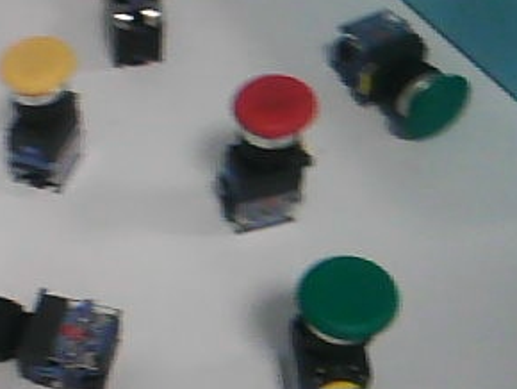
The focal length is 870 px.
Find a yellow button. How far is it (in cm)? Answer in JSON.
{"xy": [36, 65], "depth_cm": 41.9}
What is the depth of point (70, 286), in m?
0.435
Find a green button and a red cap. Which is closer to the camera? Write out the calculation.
Green button: pixel (344, 297), depth: about 32.8 cm
Red cap: pixel (273, 106), depth: about 39.4 cm
Depths: 32.8 < 39.4
Closer: green button
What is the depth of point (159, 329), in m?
0.417
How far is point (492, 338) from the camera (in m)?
0.401
